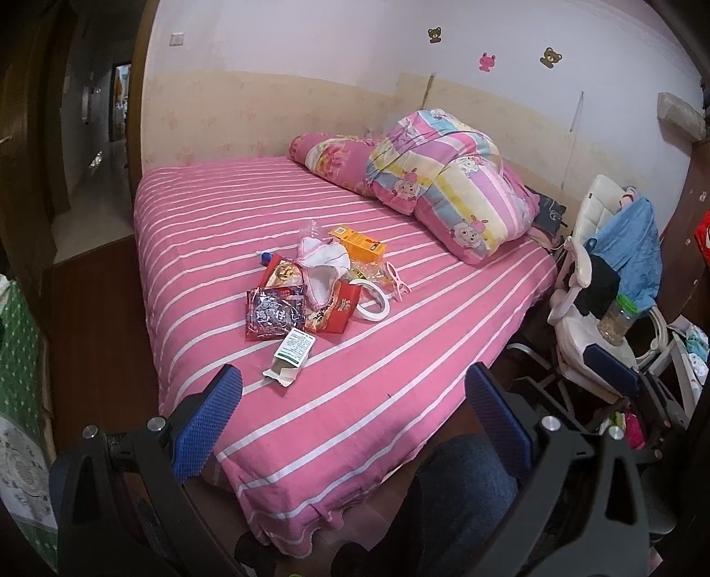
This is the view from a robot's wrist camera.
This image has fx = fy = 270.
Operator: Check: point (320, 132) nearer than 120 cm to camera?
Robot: Nope.
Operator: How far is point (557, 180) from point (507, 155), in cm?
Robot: 40.3 cm.
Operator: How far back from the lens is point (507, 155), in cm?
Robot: 155.5 cm.
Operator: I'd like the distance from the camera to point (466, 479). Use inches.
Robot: 9.6 in.
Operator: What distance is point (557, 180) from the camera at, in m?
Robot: 1.347 m.
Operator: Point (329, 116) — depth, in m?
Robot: 1.835 m.
